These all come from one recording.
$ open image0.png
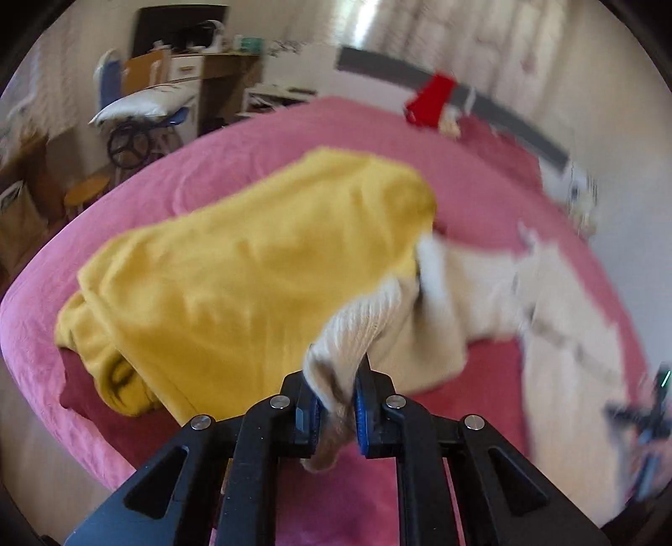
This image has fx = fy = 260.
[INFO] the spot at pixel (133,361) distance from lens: 11.9 cm.
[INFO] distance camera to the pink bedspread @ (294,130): 64.8 cm.
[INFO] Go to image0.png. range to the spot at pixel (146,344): 13.2 cm.
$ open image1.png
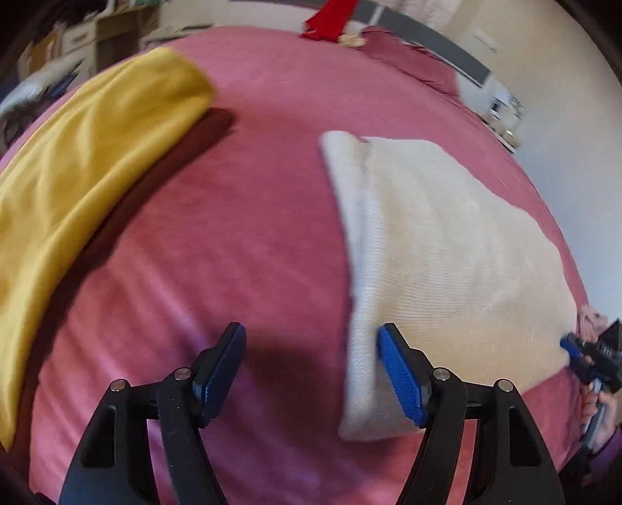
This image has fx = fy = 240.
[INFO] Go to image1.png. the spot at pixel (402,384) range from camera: 7.8 cm.
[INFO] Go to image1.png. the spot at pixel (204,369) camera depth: 7.0 cm.
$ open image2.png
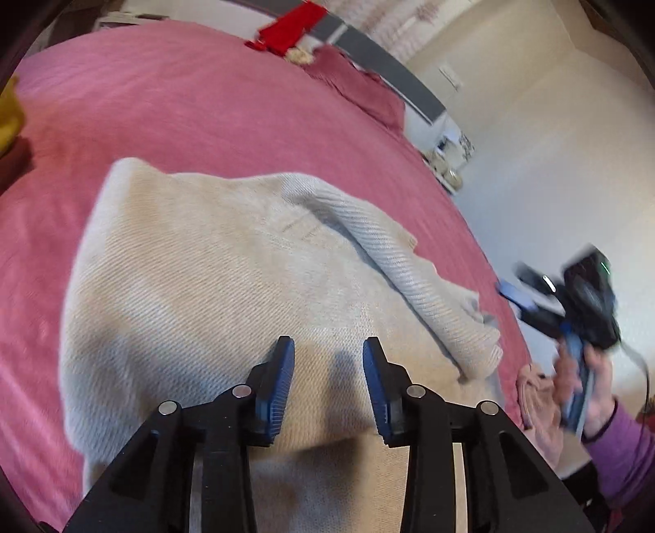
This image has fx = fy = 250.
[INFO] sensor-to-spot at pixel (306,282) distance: 16.2 cm.
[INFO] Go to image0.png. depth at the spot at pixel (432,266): 24.8 cm.
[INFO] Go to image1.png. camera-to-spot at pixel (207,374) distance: 6.8 cm.
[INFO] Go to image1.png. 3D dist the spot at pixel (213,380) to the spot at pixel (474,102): 200.4 cm.
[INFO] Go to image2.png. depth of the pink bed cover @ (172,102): 25.5 cm.
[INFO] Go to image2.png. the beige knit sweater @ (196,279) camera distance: 11.4 cm.
